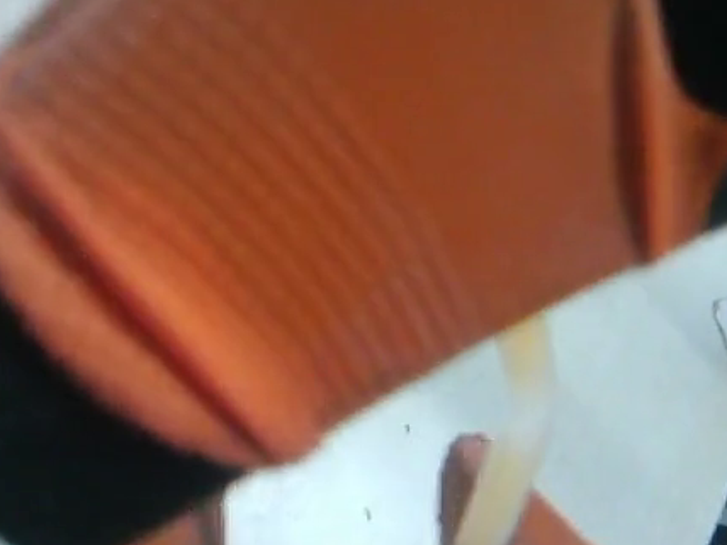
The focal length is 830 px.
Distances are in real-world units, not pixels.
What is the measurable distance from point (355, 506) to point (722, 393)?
0.861 ft

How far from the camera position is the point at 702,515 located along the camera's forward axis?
0.453 meters

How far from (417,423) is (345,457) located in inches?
1.58

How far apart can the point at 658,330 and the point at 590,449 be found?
94mm

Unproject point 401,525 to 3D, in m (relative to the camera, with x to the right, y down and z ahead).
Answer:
(0.016, 0.104, 0.344)

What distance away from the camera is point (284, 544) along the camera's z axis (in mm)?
314

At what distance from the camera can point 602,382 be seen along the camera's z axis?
1.440 feet

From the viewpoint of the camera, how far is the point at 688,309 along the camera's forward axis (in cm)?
49.7

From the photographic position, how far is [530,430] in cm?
40.0

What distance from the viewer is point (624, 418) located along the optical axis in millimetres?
441

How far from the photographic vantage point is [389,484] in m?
0.346

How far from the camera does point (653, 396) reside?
458mm

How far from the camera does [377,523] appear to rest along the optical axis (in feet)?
1.110

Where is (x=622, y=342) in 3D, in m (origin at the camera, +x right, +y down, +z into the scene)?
(0.139, 0.037, 0.456)

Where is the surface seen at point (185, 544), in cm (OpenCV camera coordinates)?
(-2.2, 3.4, 10.3)
